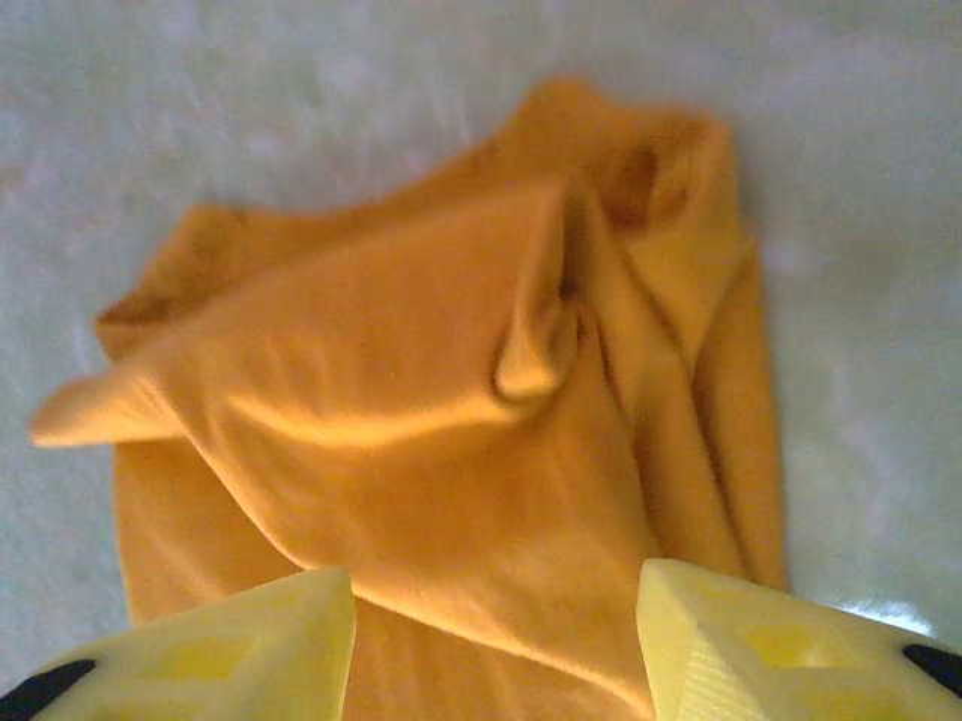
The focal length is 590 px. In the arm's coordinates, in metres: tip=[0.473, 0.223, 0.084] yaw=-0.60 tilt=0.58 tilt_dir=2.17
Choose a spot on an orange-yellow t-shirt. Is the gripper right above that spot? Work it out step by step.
Orange-yellow t-shirt: pixel (450, 404)
Going straight down, the gripper lands at: (573, 511)
Offset right in the picture ≈ -0.024 m
Offset up in the picture ≈ 0.021 m
Picture right, in the arm's axes = (cos(yaw), sin(yaw)) = (cos(-0.60), sin(-0.60)) = (0.825, -0.565)
Picture up, in the arm's axes = (-sin(yaw), cos(yaw)) = (0.565, 0.825)
Move = offset right × picture right + offset up × picture up = -0.024 × (0.825, -0.565) + 0.021 × (0.565, 0.825) = (-0.008, 0.031) m
Goal = tip + move = (0.473, 0.223) + (-0.008, 0.031) = (0.465, 0.254) m
Distance to move = √((-0.008)² + 0.031²) = 0.032 m
Lined up (within 0.02 m)? 0.032 ≥ 0.02, so no
